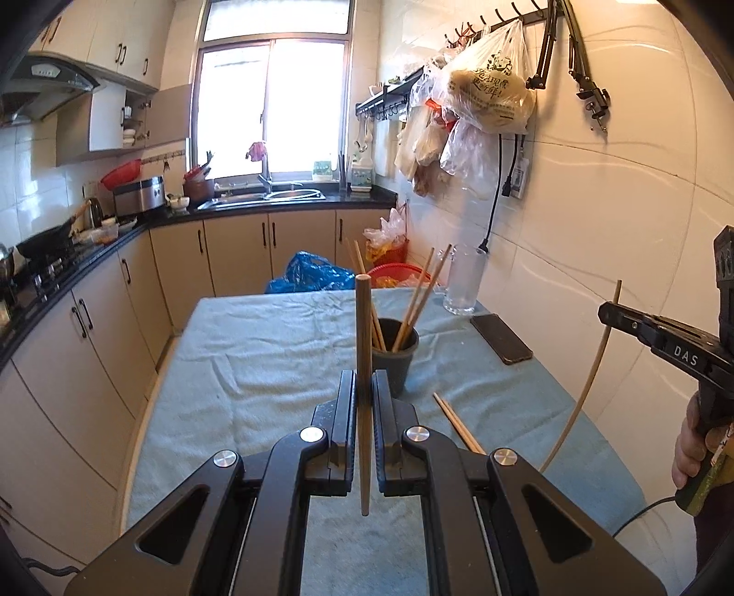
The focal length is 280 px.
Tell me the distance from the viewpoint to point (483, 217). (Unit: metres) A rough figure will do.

approx. 0.82 metres

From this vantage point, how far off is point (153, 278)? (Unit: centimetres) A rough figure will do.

approx. 127 centimetres

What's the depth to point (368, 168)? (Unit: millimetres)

approx. 1749 millimetres

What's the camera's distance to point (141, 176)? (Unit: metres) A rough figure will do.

approx. 1.38 metres

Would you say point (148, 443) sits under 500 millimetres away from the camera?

yes

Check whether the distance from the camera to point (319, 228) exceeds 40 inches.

yes

